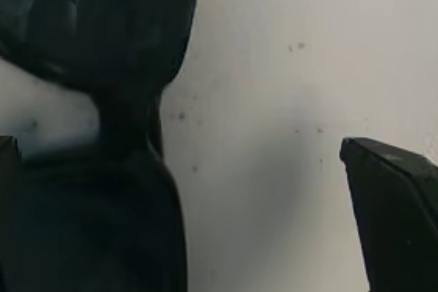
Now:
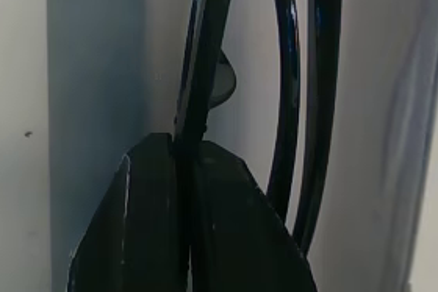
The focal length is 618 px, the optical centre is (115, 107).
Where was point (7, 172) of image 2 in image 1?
hidden
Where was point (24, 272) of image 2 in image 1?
hidden
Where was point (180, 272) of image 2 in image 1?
on the gripper
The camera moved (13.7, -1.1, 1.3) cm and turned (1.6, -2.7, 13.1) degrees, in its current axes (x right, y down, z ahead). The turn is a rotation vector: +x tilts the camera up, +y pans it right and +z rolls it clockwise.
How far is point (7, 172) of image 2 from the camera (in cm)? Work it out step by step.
Match in image 1: hidden, so can't triangulate
Depth ≈ 17.1 cm
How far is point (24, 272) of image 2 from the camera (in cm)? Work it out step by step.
Match in image 1: hidden, so can't triangulate
Depth ≈ 18.1 cm
